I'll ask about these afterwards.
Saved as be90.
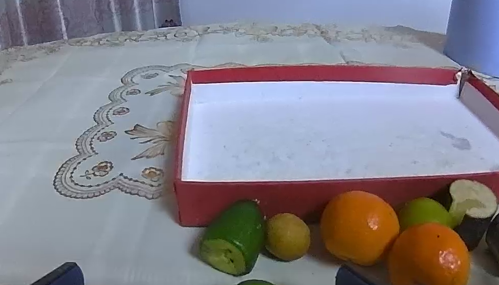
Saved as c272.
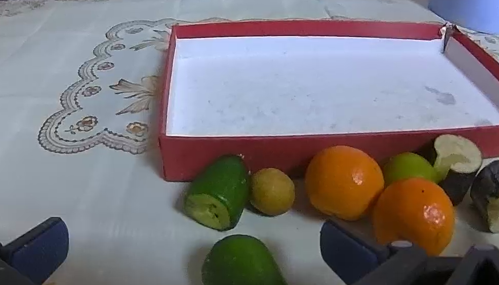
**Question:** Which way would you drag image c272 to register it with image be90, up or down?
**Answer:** down

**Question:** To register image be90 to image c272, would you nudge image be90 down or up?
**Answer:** up

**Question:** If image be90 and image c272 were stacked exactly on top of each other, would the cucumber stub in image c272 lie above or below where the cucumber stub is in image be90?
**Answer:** above

